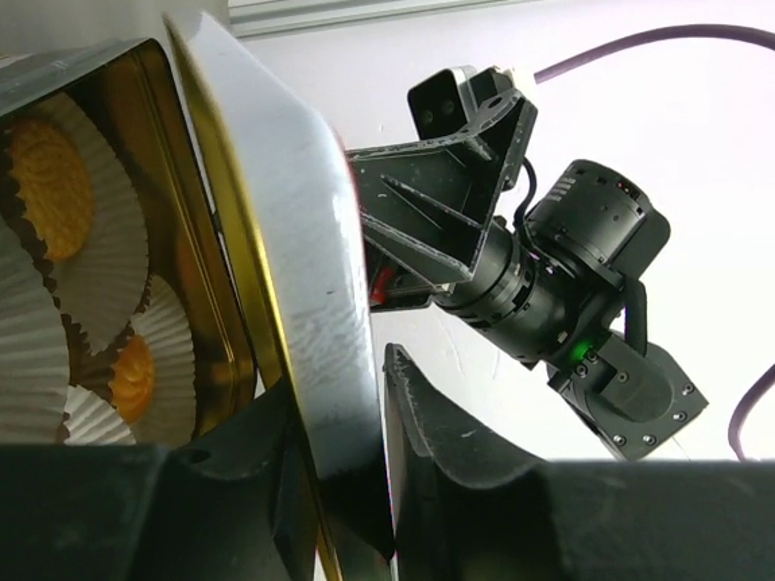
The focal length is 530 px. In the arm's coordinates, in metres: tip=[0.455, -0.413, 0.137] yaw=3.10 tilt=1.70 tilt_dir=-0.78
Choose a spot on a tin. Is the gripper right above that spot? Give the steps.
Tin: at (49, 70)
Going straight down, the gripper lands at: (66, 404)
Gap right in the image ≈ -0.089 m
Gap up in the image ≈ -0.014 m (as if seen from straight overhead; perspective puts the point's pixel above the landing spot)
Image right, in the arm's axes = (cos(yaw), sin(yaw)) = (cos(3.10), sin(3.10)) = (-0.999, 0.042)
Image up, in the arm's axes = (-sin(yaw), cos(yaw)) = (-0.042, -0.999)
Move = gap right × image right + gap up × image up = -0.089 × (-0.999, 0.042) + (-0.014) × (-0.042, -0.999) = (0.089, 0.010) m
Goal = tip + move = (0.455, -0.413) + (0.089, 0.010) = (0.544, -0.403) m
Length of the move = √(0.089² + 0.010²) = 0.090 m
Lined up (within 0.02 m)? 0.090 ≥ 0.02, so no
